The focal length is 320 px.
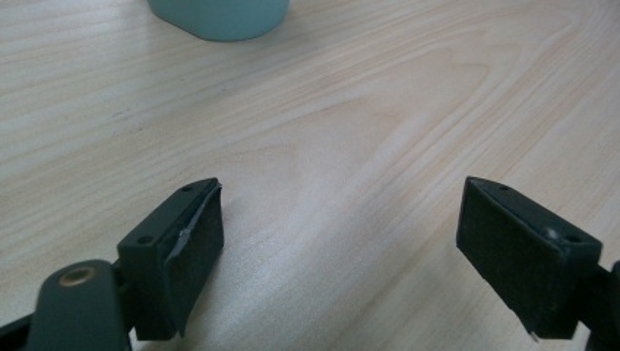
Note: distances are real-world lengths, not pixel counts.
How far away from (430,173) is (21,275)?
0.475 ft

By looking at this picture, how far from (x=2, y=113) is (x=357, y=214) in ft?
0.433

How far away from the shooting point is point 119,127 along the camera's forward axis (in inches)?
4.63

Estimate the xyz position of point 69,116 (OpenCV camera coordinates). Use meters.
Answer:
(-0.089, -0.022, 0.116)

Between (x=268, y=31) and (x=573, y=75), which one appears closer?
(x=268, y=31)

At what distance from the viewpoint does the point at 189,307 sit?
70 millimetres

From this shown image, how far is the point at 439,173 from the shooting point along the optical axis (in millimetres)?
138

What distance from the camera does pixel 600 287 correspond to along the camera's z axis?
0.060 m

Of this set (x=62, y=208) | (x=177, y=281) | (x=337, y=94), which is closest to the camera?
(x=177, y=281)

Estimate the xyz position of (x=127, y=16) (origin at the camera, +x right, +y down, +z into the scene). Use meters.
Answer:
(-0.085, -0.074, 0.147)

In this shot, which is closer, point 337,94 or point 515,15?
point 337,94

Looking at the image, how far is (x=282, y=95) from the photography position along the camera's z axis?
0.464 ft

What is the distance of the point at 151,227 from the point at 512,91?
19.4 centimetres

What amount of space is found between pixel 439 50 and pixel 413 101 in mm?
51

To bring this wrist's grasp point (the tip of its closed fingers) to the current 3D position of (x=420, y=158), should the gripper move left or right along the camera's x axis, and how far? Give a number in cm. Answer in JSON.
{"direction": "right", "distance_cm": 3.9}

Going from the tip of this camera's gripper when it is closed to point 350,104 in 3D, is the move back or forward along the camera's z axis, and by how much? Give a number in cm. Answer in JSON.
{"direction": "forward", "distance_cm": 3.4}

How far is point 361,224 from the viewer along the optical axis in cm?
11.8

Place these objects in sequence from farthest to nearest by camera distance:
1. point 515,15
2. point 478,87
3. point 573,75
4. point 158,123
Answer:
point 515,15
point 573,75
point 478,87
point 158,123

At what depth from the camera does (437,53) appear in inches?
7.15

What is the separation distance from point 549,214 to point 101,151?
13.6 centimetres

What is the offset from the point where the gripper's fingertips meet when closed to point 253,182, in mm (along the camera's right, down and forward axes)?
(-31, -5, 4)

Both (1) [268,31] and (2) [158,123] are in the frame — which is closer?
(2) [158,123]

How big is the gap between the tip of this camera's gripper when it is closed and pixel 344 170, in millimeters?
18

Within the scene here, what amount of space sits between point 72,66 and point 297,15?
109mm

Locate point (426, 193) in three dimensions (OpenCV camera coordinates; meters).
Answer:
(0.048, 0.007, 0.131)

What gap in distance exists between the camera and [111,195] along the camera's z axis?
0.105 metres

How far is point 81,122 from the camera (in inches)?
4.55
